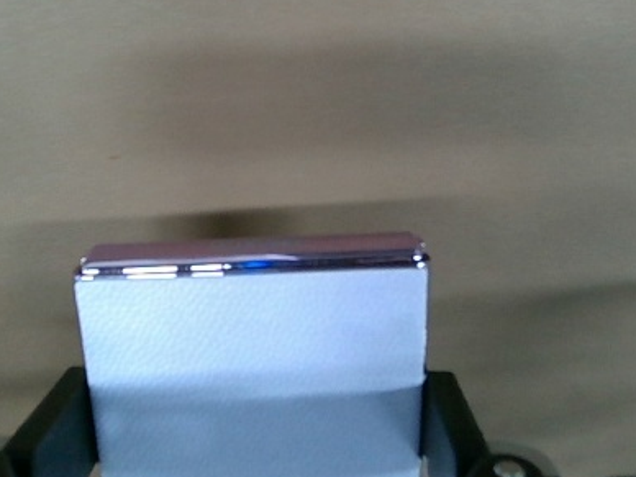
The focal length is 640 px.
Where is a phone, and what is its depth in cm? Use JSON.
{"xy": [256, 366], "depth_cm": 13.7}
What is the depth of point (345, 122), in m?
0.186
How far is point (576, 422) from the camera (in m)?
0.218
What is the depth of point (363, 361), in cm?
13.8
